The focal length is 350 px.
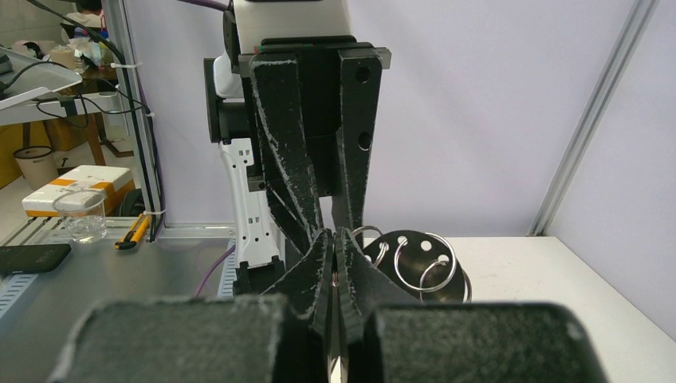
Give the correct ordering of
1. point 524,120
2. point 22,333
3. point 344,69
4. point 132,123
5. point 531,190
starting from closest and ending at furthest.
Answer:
point 344,69
point 22,333
point 132,123
point 524,120
point 531,190

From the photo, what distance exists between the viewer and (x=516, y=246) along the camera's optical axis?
87.2 cm

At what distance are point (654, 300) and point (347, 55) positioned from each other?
2.860 feet

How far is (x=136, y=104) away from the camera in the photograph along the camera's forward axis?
646 millimetres

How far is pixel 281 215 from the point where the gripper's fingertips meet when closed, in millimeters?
63

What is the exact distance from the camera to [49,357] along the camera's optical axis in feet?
1.676

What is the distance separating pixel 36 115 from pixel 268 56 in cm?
63.2

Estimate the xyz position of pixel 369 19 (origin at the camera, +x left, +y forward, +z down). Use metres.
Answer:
(-0.059, 0.650, -0.332)

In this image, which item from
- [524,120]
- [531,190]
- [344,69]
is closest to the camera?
[344,69]

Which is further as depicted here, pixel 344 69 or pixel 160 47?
pixel 160 47

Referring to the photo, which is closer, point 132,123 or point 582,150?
point 132,123

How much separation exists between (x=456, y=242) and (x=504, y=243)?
0.131 m

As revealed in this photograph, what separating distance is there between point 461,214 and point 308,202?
0.813 meters

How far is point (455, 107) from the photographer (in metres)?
0.761

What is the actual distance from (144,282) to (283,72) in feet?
2.116

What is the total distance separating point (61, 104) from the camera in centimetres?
58.7

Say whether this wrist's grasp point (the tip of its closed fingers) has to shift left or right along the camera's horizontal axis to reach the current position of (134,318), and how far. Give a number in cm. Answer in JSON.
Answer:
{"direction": "left", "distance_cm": 1.8}

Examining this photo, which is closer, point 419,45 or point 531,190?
point 419,45

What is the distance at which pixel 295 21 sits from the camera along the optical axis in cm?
17.6

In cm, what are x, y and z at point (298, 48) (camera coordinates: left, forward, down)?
(1.9, 16.6, -7.0)

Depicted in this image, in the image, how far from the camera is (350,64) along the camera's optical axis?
16.3cm

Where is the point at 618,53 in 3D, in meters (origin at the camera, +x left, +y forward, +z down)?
(-0.600, 0.732, -0.303)

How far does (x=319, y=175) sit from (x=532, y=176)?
85.8 cm

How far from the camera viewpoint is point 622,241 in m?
0.750

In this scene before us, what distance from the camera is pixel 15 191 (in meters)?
2.205

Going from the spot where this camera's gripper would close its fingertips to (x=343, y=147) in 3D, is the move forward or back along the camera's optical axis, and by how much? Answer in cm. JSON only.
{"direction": "forward", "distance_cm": 2.6}

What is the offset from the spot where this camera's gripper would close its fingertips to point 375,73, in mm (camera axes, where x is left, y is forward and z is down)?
(-19, 18, -77)
